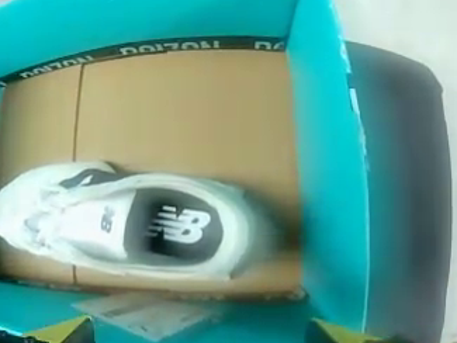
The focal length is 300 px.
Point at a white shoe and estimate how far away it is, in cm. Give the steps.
Location: (152, 225)
Endpoints: (126, 275), (142, 175)
Apparent size = sqrt((142 - 126)^2 + (275 - 175)^2) = 101 px
Physical size ≈ 8.1 cm
Depth = focal length * physical size / apparent size = 300 * 8.1 / 101 = 24.1 cm
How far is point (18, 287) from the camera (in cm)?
29.1
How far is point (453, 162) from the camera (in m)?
0.277
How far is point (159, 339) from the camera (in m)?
0.183
